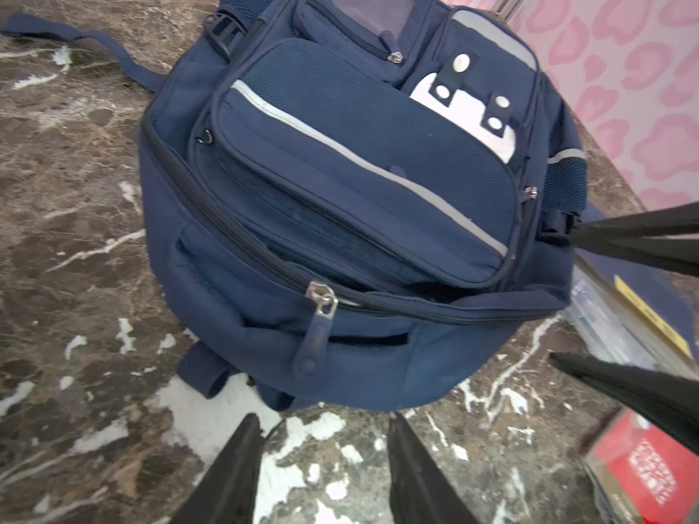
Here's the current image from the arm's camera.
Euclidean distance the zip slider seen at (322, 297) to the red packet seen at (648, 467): 0.330 m
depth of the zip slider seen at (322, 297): 0.132 m
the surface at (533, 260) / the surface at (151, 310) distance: 0.291 m
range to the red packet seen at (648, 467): 0.271 m
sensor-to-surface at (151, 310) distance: 0.174 m
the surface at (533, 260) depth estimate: 0.259 m
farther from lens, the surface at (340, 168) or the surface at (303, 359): the surface at (340, 168)
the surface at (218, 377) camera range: 0.158 m
